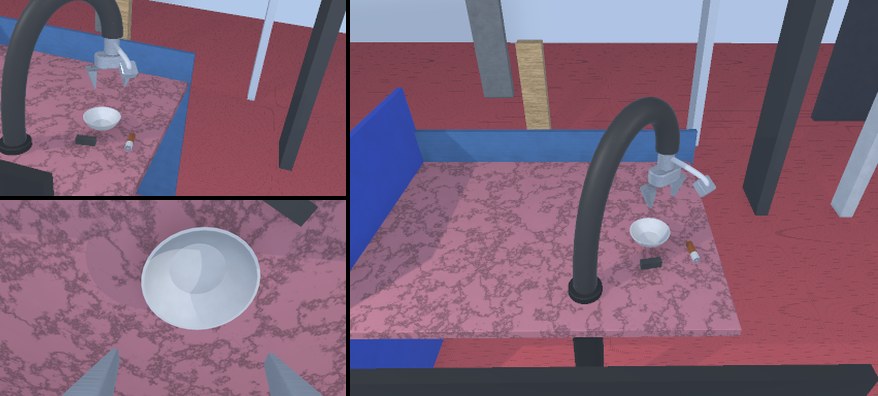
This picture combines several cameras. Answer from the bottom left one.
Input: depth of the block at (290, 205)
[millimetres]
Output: 222 millimetres
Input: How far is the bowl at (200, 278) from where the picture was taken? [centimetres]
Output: 28.5 centimetres
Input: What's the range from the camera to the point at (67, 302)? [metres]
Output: 0.307 metres
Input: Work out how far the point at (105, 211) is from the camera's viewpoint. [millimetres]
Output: 246 millimetres
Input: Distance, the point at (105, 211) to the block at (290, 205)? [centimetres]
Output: 17.3 centimetres
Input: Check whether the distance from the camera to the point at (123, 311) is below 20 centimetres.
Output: no
